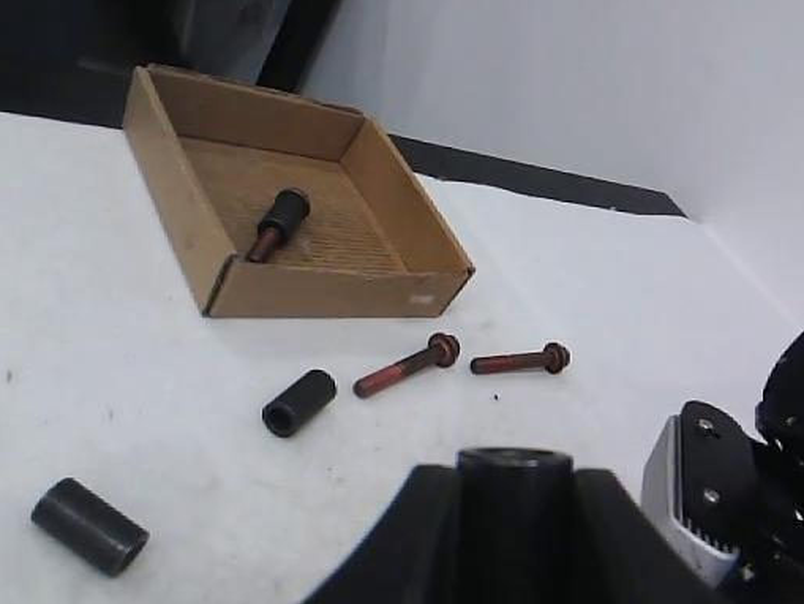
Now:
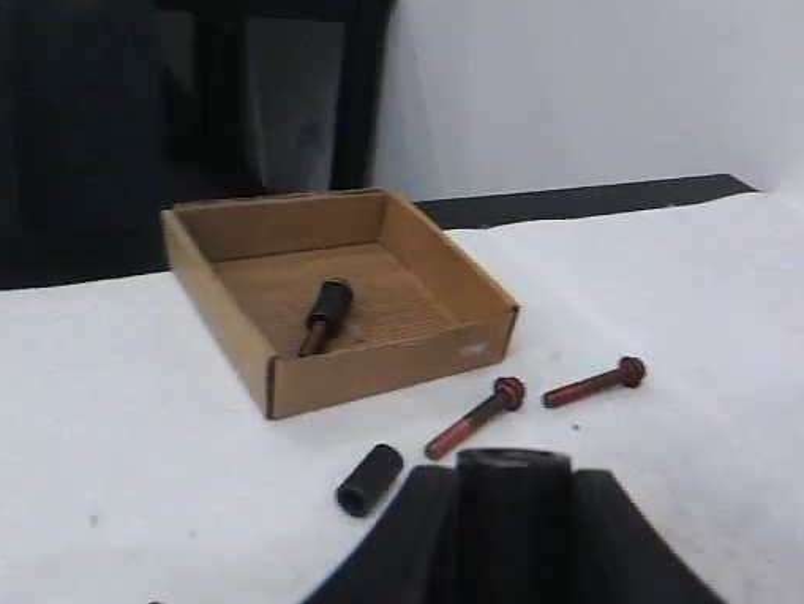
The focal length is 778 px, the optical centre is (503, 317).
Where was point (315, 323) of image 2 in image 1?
[267, 228]
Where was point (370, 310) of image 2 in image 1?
[320, 230]
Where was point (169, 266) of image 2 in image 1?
[123, 125]
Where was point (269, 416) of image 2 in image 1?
[205, 312]
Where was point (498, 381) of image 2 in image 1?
[436, 336]
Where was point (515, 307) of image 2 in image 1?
[470, 269]
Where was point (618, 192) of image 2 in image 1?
[568, 180]
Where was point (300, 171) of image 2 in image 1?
[228, 53]
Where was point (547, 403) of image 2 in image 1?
[475, 369]
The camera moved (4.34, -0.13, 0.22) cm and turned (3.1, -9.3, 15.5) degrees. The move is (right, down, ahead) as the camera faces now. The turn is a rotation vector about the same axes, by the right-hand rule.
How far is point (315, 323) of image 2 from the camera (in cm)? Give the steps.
In image 1: (267, 228)
Lens distortion: small
Corrected for the turn = (267, 228) rotated by (-3.1, 9.3, -15.5) degrees = (390, 319)
Parallax in x = 390 - 315 = 75 px
Pixels from centre = 390 - 503 = -113 px
Depth = (focal length * move right - pixels from centre * move ahead) / parallax = (778 * 4.34 - (-113) * 0.22) / 75 = (3376.52 - (-24.86)) / 75 = 3401.38 / 75 = 45.4 cm
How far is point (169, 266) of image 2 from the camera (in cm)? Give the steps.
In image 1: (123, 125)
Lens distortion: small
Corrected for the turn = (123, 125) rotated by (-3.1, 9.3, -15.5) degrees = (242, 264)
Parallax in x = 242 - 169 = 73 px
Pixels from centre = 242 - 503 = -261 px
Depth = (focal length * move right - pixels from centre * move ahead) / parallax = (778 * 4.34 - (-261) * 0.22) / 73 = (3376.52 - (-57.42)) / 73 = 3433.94 / 73 = 47.0 cm
